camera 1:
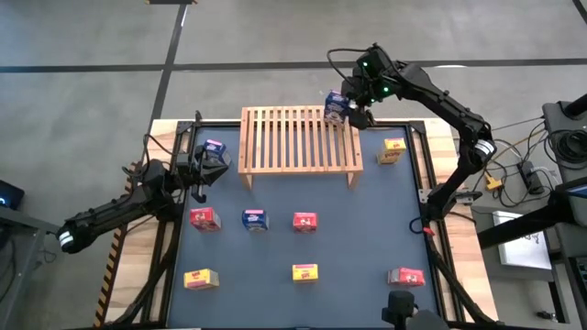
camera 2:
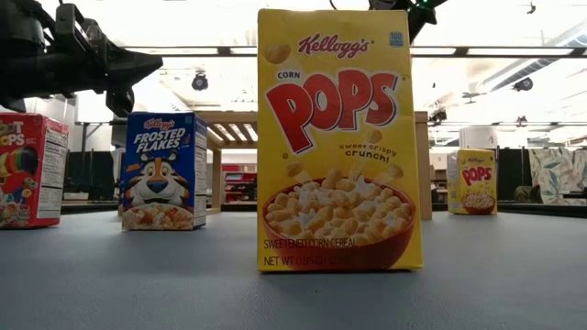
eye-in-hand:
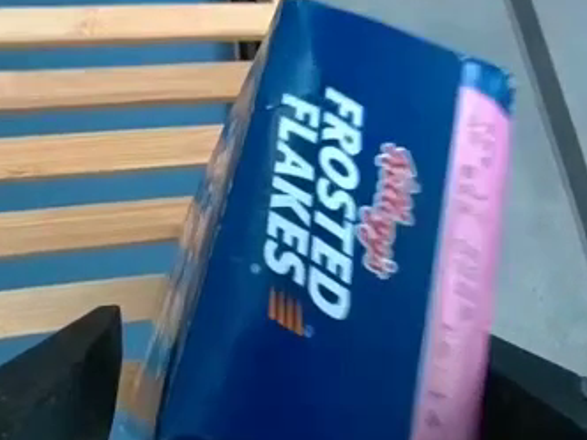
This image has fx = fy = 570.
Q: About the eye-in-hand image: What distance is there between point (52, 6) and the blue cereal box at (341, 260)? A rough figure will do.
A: about 192 mm
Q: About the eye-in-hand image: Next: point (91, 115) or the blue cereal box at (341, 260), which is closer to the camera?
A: the blue cereal box at (341, 260)
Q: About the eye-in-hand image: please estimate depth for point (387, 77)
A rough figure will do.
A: about 91 mm
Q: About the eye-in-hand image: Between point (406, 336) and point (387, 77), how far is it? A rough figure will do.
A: about 39 mm
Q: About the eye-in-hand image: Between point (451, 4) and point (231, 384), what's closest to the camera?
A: point (231, 384)
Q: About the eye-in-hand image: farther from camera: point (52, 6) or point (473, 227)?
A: point (52, 6)
